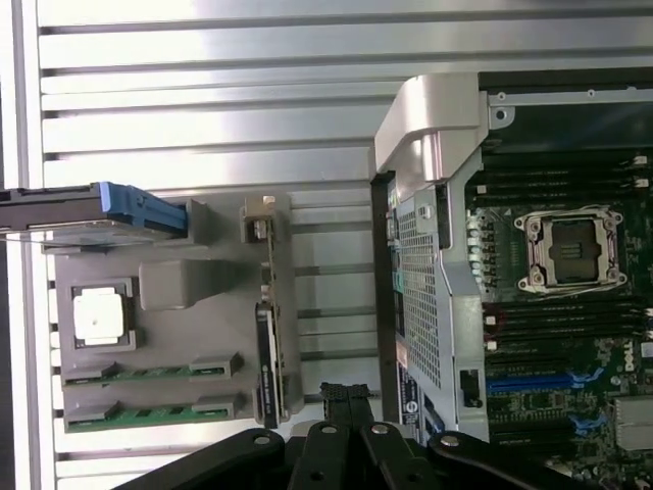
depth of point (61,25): 37.9cm.
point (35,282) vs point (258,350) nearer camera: Point (258,350).
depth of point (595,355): 36.4cm.
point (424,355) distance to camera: 26.7cm.
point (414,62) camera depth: 38.4cm.
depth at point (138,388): 36.2cm.
